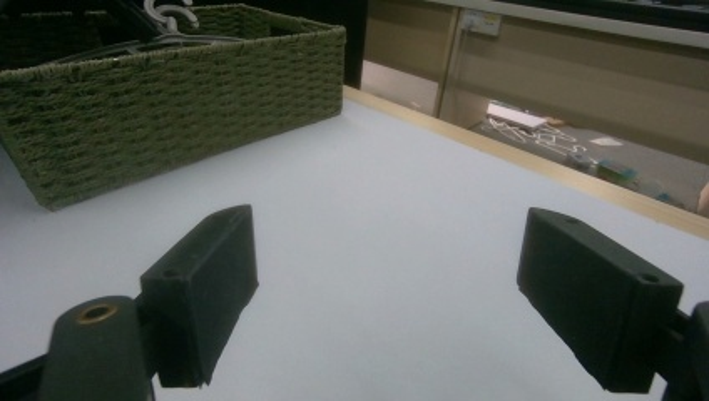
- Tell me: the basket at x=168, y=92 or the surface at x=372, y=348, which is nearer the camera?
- the surface at x=372, y=348
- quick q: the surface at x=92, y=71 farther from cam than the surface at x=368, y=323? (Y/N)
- Y
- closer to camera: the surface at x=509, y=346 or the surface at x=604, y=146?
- the surface at x=509, y=346
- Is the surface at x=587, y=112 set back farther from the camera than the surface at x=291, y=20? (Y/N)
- Y
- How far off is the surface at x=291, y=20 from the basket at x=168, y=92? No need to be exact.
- approximately 11 inches
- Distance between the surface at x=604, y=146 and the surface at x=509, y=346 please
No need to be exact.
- approximately 96 inches
